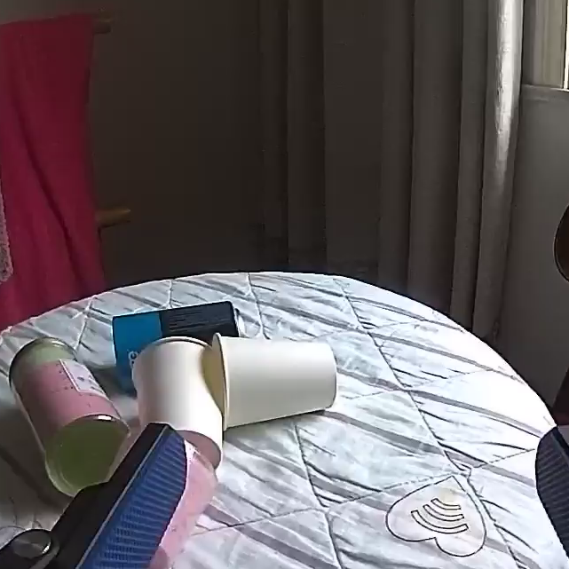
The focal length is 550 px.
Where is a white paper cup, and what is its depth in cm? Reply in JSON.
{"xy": [257, 382], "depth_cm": 38.5}
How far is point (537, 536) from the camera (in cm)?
30.6
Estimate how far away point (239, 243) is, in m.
1.694
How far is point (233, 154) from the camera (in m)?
1.635
